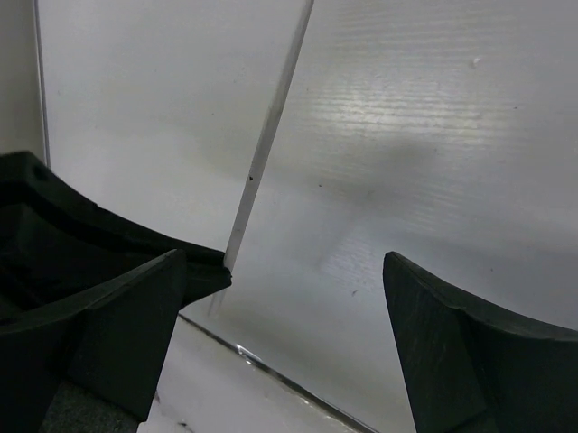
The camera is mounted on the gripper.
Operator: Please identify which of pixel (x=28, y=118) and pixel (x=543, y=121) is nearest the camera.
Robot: pixel (x=543, y=121)
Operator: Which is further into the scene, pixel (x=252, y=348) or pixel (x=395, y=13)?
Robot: pixel (x=252, y=348)
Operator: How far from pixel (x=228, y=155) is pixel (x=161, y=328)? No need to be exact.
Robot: 24 cm
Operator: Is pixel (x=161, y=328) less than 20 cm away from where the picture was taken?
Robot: yes
